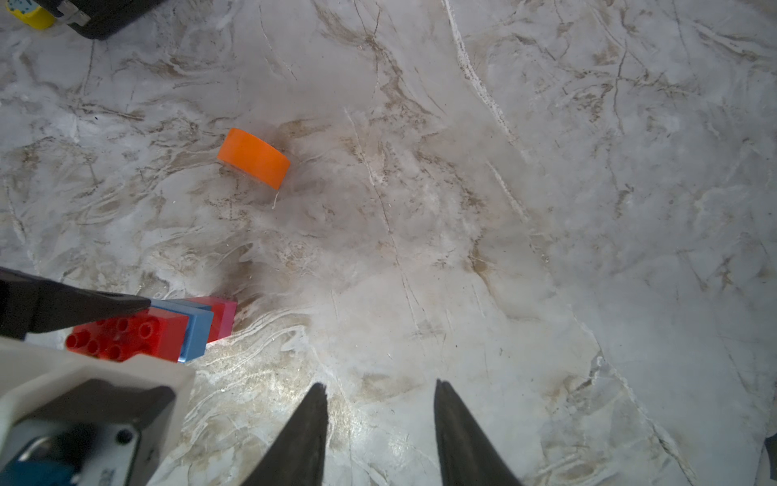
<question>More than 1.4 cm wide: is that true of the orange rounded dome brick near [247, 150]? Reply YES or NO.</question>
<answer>YES</answer>
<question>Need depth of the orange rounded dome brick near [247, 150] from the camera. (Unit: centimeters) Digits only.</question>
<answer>25.5</answer>
